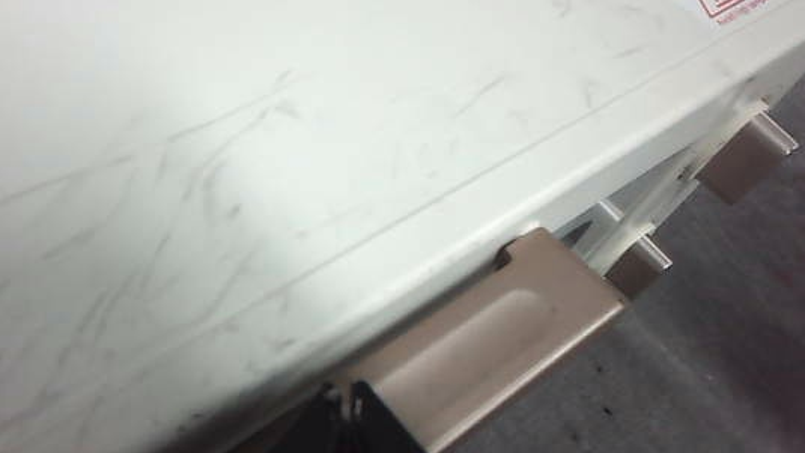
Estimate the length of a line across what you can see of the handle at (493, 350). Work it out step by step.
Actual span ≈ 2.2 cm
Edge pixels: (454, 302), (522, 387)
Apparent span = √((522 − 454)² + (387 − 302)²) = 109 px
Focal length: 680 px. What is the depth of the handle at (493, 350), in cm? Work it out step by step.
Depth = focal length × actual span ÷ apparent span = 680 × 2.2 ÷ 109 = 13.7 cm
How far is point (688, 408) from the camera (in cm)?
35.5
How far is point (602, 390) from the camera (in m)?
0.35
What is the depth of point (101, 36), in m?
0.15
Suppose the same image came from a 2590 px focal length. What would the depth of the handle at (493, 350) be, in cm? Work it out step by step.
Depth = focal length × actual span ÷ apparent span = 2590 × 2.2 ÷ 109 = 52.3 cm
